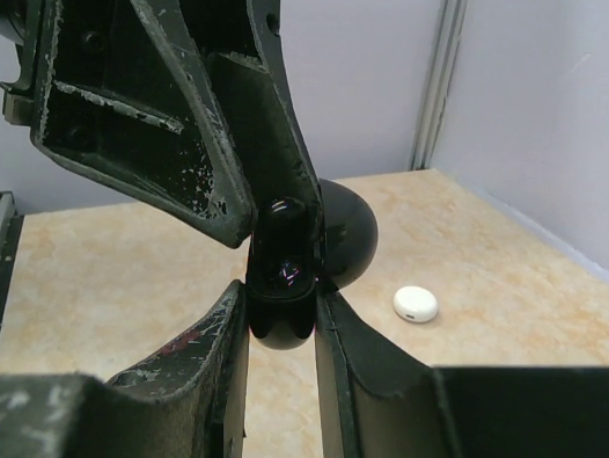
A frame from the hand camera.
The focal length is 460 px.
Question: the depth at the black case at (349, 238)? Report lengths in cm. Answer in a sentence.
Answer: The black case at (349, 238) has a depth from the camera of 12.6 centimeters.

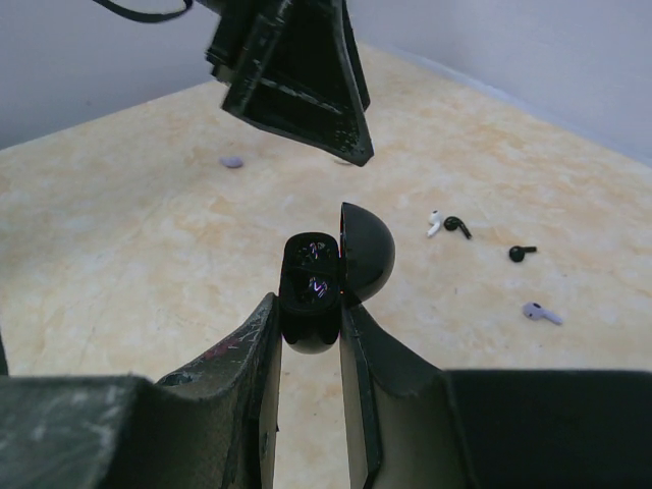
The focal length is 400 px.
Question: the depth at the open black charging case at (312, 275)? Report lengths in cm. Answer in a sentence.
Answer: The open black charging case at (312, 275) has a depth from the camera of 13.6 centimeters.

